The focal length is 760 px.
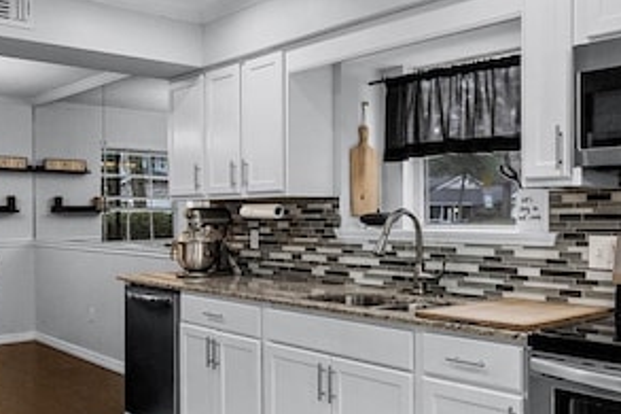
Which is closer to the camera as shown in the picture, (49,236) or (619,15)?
(619,15)

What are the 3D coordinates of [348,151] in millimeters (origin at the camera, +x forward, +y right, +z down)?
(3946, 202, -285)

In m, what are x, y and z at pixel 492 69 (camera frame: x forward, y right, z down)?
(3.25, 0.79, -0.59)

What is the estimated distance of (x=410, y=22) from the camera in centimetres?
322

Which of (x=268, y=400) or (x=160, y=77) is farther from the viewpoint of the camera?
(x=160, y=77)

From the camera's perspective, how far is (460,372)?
249cm

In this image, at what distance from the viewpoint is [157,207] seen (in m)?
6.87

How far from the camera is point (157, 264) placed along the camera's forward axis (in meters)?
5.75

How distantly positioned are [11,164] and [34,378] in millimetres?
2405

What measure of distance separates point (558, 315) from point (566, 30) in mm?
970

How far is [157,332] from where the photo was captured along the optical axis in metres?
4.12

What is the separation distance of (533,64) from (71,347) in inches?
212

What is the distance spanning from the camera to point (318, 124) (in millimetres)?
3931

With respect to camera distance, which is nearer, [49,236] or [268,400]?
[268,400]

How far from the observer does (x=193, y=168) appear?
4.49 meters

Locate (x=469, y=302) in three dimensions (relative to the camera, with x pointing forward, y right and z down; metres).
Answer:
(3.01, 0.64, 0.38)

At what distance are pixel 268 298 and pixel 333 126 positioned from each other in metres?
1.11

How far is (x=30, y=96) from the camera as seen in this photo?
7.48 metres

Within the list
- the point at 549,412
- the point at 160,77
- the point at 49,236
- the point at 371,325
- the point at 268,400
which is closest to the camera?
the point at 549,412

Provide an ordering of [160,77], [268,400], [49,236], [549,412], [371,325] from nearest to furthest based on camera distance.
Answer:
[549,412] → [371,325] → [268,400] → [160,77] → [49,236]

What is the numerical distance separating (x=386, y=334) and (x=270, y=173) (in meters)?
1.41

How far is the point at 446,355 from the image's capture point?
2542 millimetres

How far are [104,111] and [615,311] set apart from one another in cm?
541
